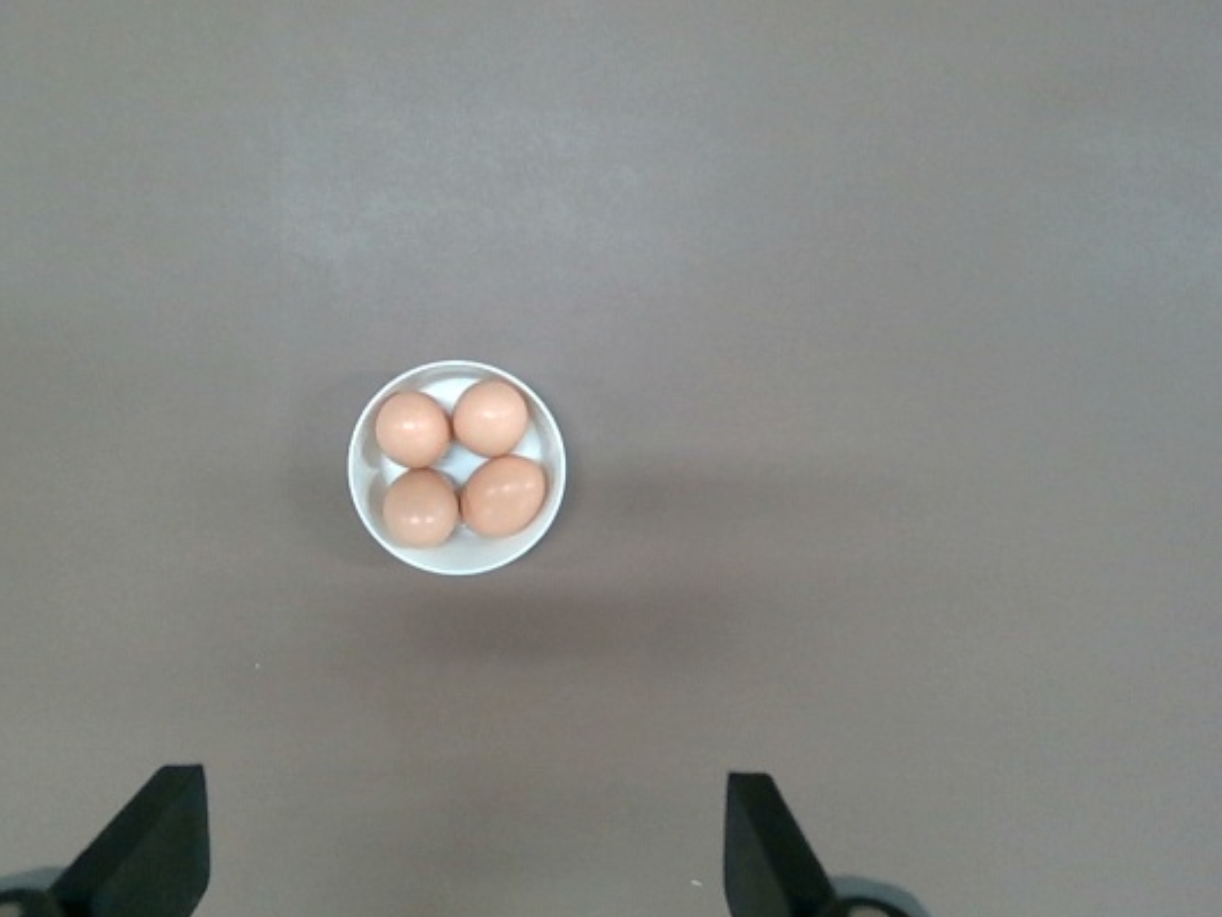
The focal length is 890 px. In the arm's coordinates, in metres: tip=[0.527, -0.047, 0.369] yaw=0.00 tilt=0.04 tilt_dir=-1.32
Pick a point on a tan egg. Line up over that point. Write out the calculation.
Tan egg: at (504, 493)
Going straight down, the gripper lands at: (501, 487)
Offset right in the image ~ 0.001 m
Offset up in the image ~ -0.004 m
Image right, in the arm's axes = (cos(yaw), sin(yaw)) = (cos(0.00), sin(0.00)) = (1.000, 0.000)
Image up, in the arm's axes = (-sin(yaw), cos(yaw)) = (0.000, 1.000)
Move = offset right * image right + offset up * image up = 0.001 * (1.000, 0.000) + (-0.004) * (0.000, 1.000) = (0.001, -0.004) m
Goal = tip + move = (0.527, -0.047) + (0.001, -0.004) = (0.528, -0.051) m
Distance to move = sqrt(0.001**2 + (-0.004)**2) = 0.004 m
Already lined up (within 0.02 m)? 0.004 < 0.02, so yes
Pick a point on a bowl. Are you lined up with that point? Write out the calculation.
Bowl: at (468, 555)
Going straight down, the gripper lands at: (501, 487)
Offset right in the image ~ -0.020 m
Offset up in the image ~ -0.040 m
Image right, in the arm's axes = (cos(yaw), sin(yaw)) = (cos(0.00), sin(0.00)) = (1.000, 0.000)
Image up, in the arm's axes = (-sin(yaw), cos(yaw)) = (0.000, 1.000)
Move = offset right * image right + offset up * image up = -0.020 * (1.000, 0.000) + (-0.040) * (0.000, 1.000) = (-0.020, -0.040) m
Goal = tip + move = (0.527, -0.047) + (-0.020, -0.040) = (0.507, -0.087) m
Distance to move = sqrt((-0.020)**2 + (-0.040)**2) = 0.045 m
Lined up (within 0.02 m)? 0.045 >= 0.02, so no
